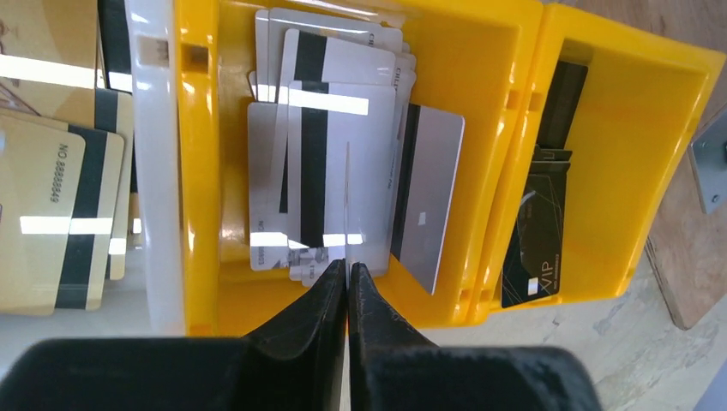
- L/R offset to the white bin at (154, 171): Left 2.1 inches.
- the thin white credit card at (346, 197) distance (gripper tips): 2.3 inches.
